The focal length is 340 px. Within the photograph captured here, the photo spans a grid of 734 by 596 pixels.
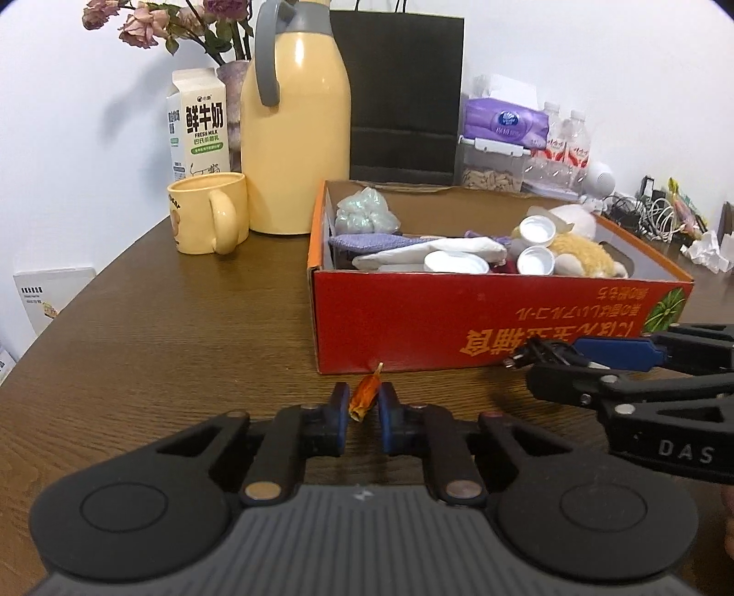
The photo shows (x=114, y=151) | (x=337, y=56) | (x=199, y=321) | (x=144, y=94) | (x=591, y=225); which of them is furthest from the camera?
(x=114, y=151)

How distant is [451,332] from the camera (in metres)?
0.19

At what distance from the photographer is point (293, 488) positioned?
61 millimetres

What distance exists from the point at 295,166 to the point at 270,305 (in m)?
0.18

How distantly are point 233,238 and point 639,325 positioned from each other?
379 mm

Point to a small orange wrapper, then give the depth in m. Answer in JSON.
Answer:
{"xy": [366, 395], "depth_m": 0.166}

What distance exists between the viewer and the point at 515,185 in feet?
1.60

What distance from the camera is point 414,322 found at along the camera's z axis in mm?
184

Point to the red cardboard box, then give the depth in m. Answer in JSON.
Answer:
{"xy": [496, 317], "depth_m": 0.187}

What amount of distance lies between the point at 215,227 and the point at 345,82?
234 mm

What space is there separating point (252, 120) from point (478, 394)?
35.7 cm

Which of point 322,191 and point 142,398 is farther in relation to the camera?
point 322,191

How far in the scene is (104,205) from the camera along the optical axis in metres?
0.59

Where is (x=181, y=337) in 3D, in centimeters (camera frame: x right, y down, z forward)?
(-13.6, 2.3, 23.0)

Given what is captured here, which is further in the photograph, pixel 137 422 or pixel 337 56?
pixel 337 56

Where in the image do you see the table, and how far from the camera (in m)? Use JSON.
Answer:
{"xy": [152, 335], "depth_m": 0.230}

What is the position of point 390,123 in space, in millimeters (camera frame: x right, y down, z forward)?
(39, -278, 466)

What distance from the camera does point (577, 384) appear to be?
131 millimetres

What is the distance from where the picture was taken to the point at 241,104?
1.110 feet

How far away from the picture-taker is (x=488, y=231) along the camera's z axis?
400 millimetres
